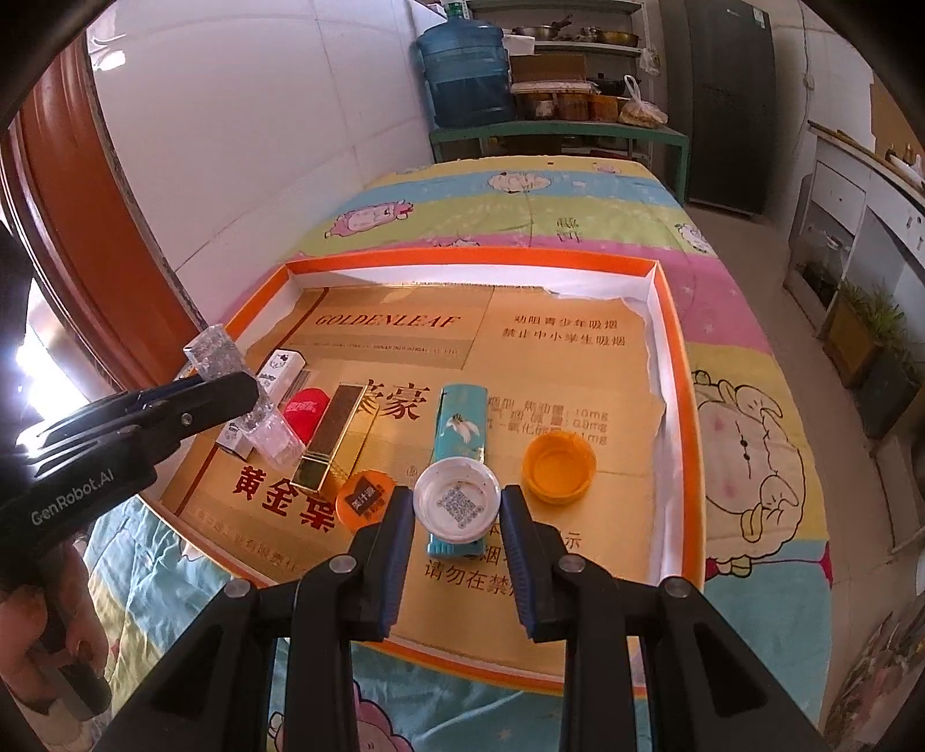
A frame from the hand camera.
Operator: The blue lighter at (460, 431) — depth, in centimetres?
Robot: 15.4 centimetres
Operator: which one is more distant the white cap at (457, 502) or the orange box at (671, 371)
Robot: the orange box
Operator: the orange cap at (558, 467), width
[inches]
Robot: 1.2 inches
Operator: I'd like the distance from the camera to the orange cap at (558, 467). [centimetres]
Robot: 14.4 centimetres
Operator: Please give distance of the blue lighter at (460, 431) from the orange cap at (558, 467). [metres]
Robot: 0.045 metres
